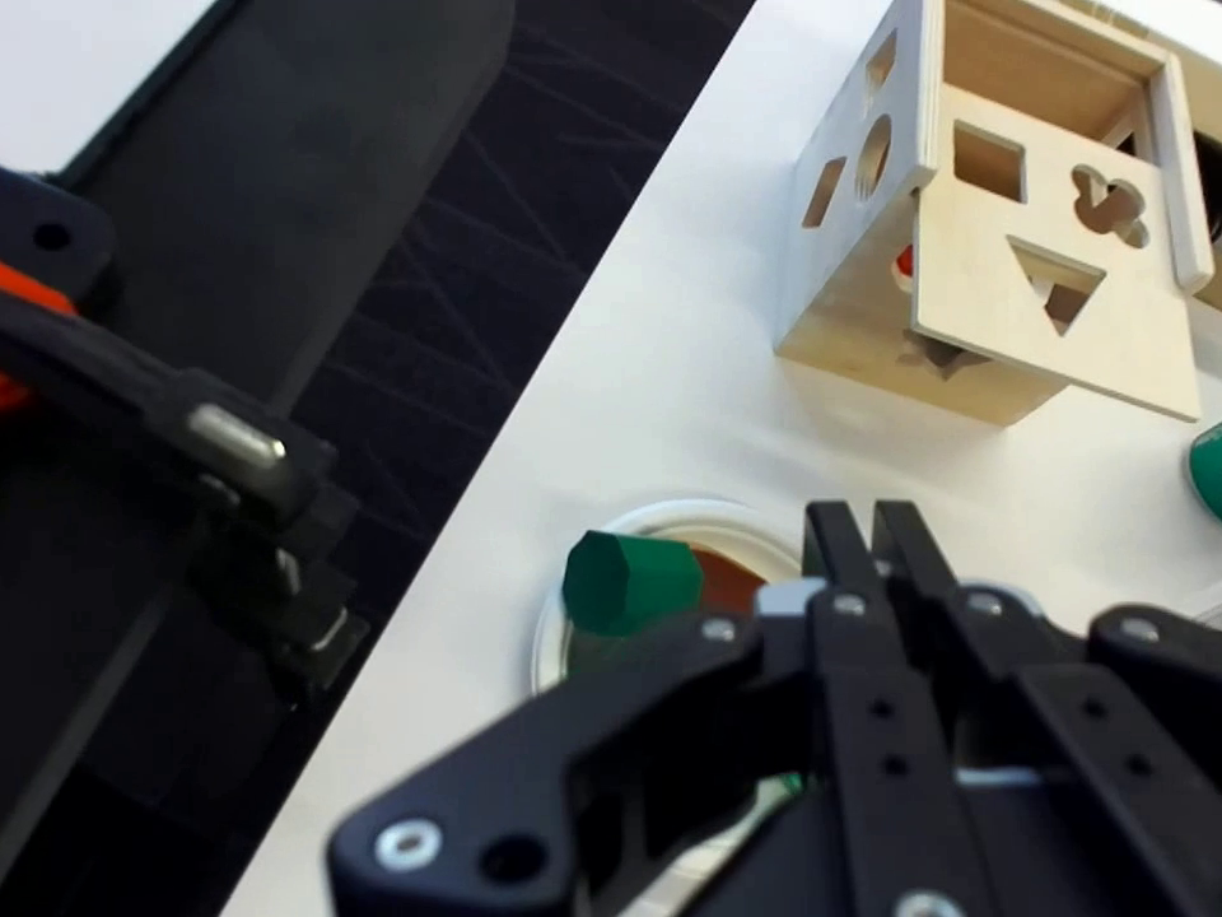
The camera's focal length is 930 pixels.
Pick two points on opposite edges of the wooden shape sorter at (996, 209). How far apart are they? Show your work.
Physical size ≈ 20.3 cm
Endpoints: (795, 189), (1206, 230)
Apparent size = √((1206 - 795)² + (230 - 189)²) = 413 px
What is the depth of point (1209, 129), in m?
0.519
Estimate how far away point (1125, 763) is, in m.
0.089
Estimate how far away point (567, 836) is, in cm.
8.8
